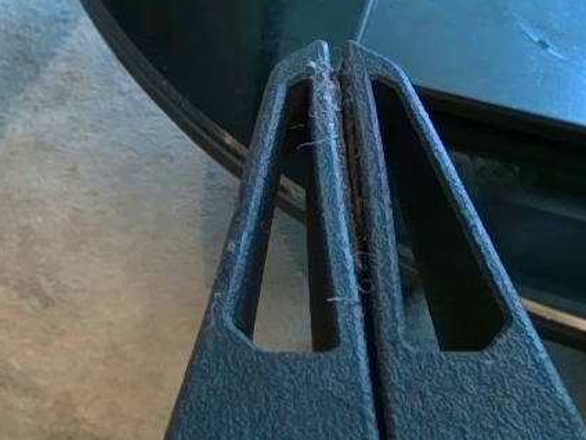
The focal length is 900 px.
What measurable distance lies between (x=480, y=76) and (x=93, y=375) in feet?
1.674

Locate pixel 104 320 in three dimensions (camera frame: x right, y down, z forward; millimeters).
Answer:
(-190, 99, 907)

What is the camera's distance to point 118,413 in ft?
2.791

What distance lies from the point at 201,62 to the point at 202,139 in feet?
0.182

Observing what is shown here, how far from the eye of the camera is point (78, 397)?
33.65 inches

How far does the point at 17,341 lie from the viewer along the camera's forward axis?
0.886 m

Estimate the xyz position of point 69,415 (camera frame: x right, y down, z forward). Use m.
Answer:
(-0.207, 0.179, 0.845)

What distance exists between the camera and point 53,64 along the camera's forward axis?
1.111m

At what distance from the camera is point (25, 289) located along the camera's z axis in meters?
0.921

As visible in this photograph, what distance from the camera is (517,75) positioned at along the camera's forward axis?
0.531 metres

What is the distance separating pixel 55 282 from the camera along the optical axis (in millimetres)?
927

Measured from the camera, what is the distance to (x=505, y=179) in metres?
0.484

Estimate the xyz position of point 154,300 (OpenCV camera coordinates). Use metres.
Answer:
(-0.143, 0.081, 0.924)

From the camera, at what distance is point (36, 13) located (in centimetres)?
116.3

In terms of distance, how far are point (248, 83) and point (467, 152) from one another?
12.8cm
